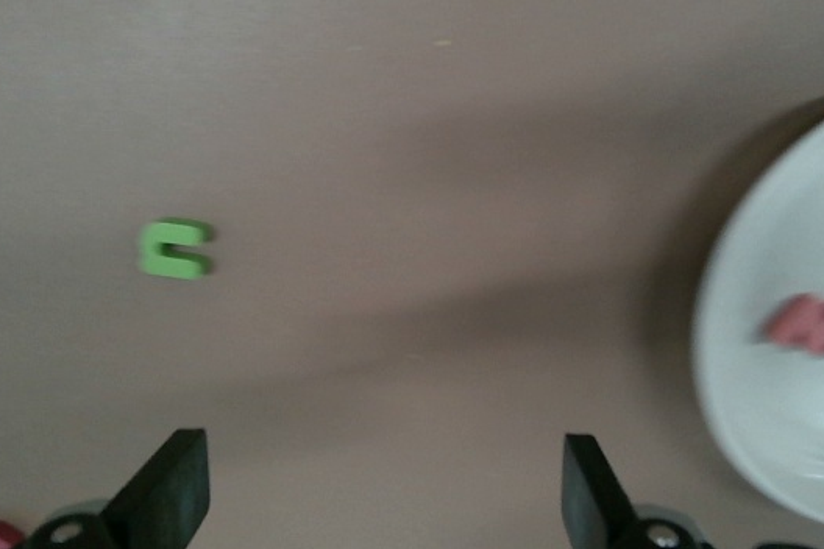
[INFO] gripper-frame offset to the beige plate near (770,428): right 6.3 in; down 1.5 in; forward 3.6 in
